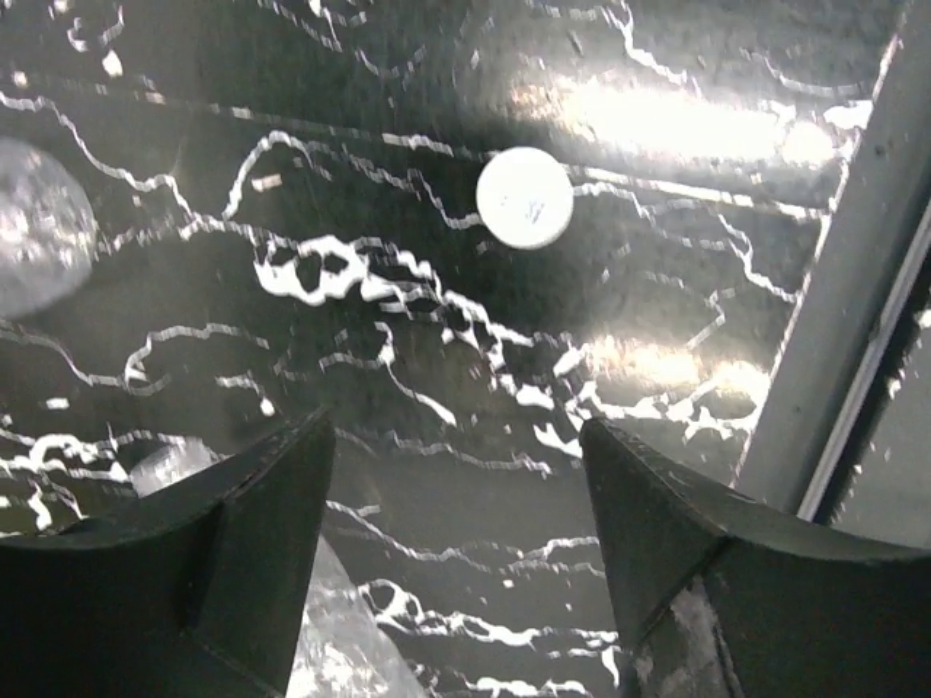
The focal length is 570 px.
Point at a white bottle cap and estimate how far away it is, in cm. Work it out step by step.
Position in the image: (525, 199)
Edges: (524, 147), (524, 247)
Size in pixels = 247 − 147 = 100 px
Real size ≈ 3.5 cm
Depth = focal length × real size ÷ size in pixels = 570 × 3.5 ÷ 100 = 19.9 cm
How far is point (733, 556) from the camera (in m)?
0.071
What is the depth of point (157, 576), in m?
0.071
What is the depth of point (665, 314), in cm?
21.1
